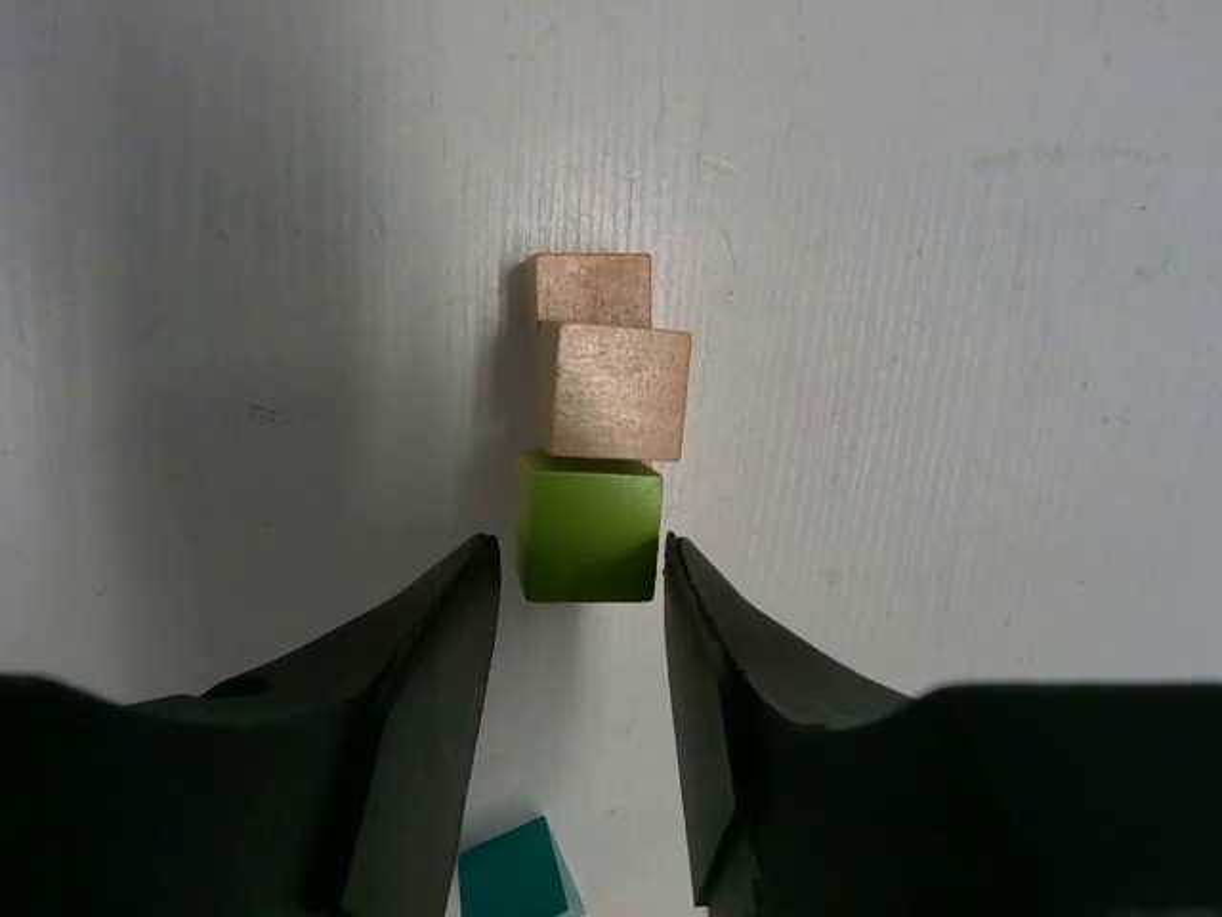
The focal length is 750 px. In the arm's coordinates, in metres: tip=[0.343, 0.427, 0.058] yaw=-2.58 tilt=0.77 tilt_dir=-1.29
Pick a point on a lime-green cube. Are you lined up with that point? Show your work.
Lime-green cube: at (592, 511)
Spot straight below the gripper: (579, 553)
Gap right in the image ≈ 0.001 m
Gap up in the image ≈ 0.010 m
Image right, in the arm's axes = (cos(yaw), sin(yaw)) = (cos(-2.58), sin(-2.58)) = (-0.846, -0.533)
Image up, in the arm's axes = (-sin(yaw), cos(yaw)) = (0.533, -0.846)
Move = gap right × image right + gap up × image up = 0.001 × (-0.846, -0.533) + 0.010 × (0.533, -0.846) = (0.004, -0.009) m
Goal = tip + move = (0.343, 0.427) + (0.004, -0.009) = (0.347, 0.418) m
Distance to move = √(0.004² + (-0.009)²) = 0.010 m
Lined up (within 0.02 m)? 0.010 < 0.02, so yes
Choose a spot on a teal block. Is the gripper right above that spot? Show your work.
Teal block: at (510, 877)
Spot straight below the gripper: (579, 553)
Gap right in the image ≈ -0.012 m
Gap up in the image ≈ -0.089 m
Image right, in the arm's axes = (cos(yaw), sin(yaw)) = (cos(-2.58), sin(-2.58)) = (-0.846, -0.533)
Image up, in the arm's axes = (-sin(yaw), cos(yaw)) = (0.533, -0.846)
Move = gap right × image right + gap up × image up = -0.012 × (-0.846, -0.533) + (-0.089) × (0.533, -0.846) = (-0.037, 0.082) m
Goal = tip + move = (0.343, 0.427) + (-0.037, 0.082) = (0.306, 0.509) m
Distance to move = √((-0.037)² + 0.082²) = 0.090 m
Lined up (within 0.02 m)? 0.090 ≥ 0.02, so no
